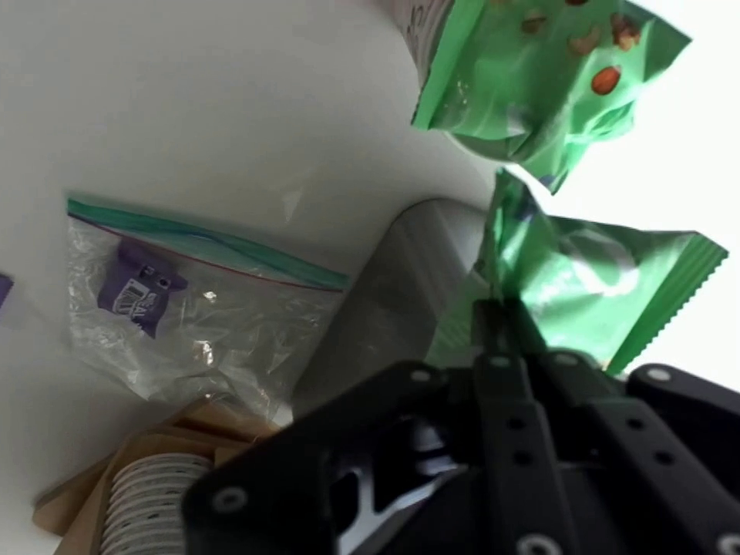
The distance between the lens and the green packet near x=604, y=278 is 16.0 centimetres.
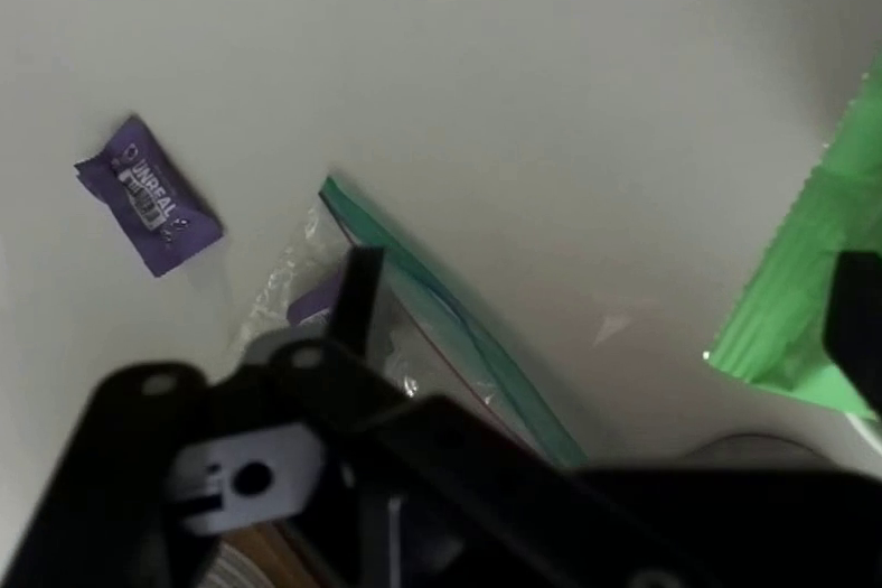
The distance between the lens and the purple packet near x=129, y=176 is 40.8 centimetres.
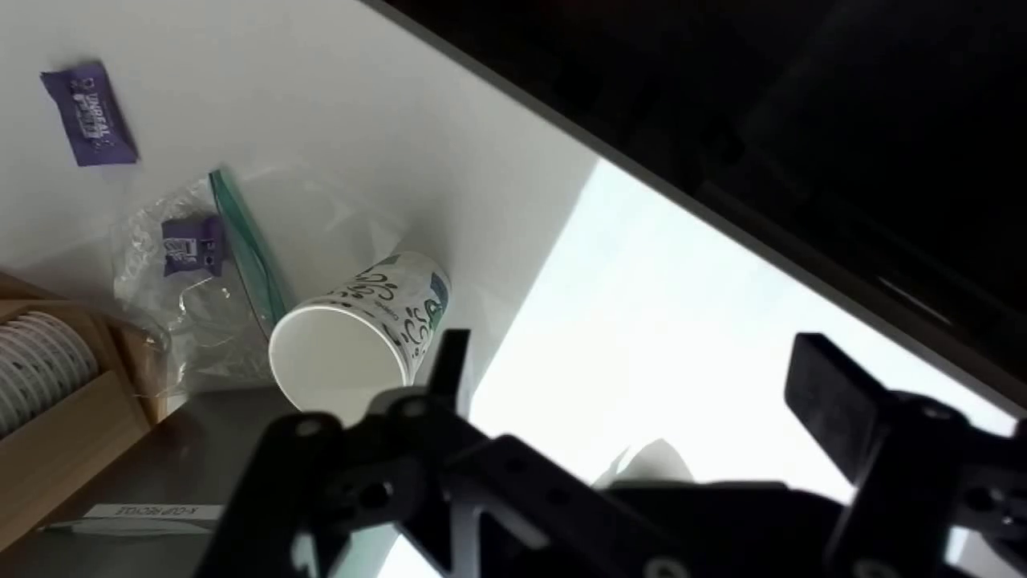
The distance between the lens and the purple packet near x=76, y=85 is 43.5 centimetres.
